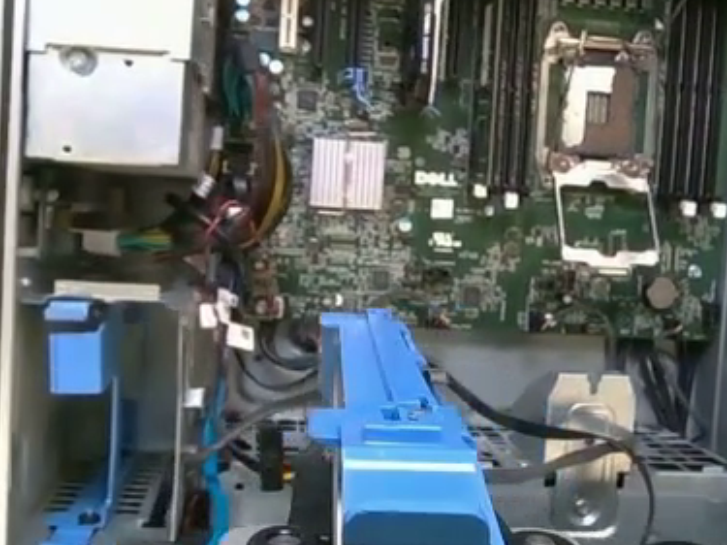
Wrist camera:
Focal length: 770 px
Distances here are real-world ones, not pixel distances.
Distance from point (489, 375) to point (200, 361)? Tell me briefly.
I get 7.9 inches.
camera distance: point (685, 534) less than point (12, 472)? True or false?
false
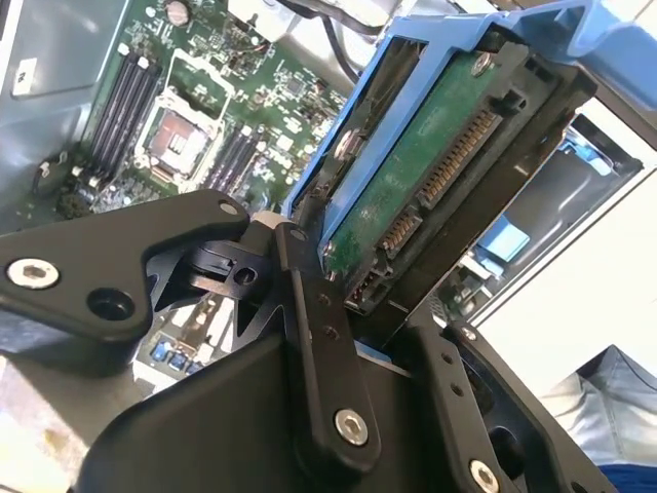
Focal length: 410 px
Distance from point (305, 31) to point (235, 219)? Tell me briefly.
I get 14.0 inches.
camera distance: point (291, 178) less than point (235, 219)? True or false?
false
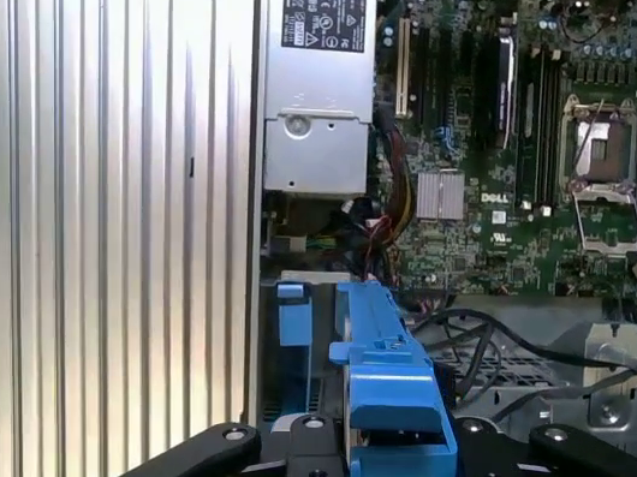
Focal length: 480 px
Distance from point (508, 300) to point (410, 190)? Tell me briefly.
I get 6.9 inches.
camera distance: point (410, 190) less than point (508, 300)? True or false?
true
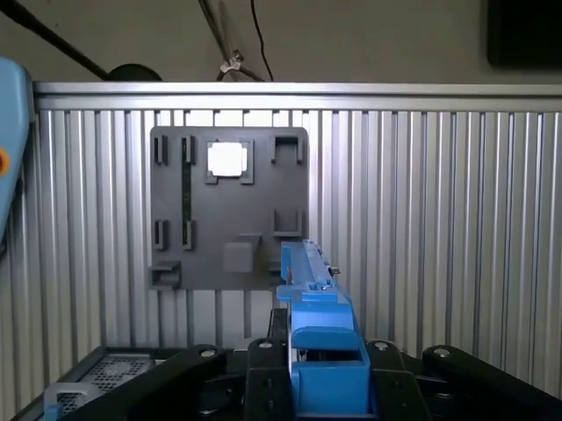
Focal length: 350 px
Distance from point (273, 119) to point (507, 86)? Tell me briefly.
I get 12.5 inches.
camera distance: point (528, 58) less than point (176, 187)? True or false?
false
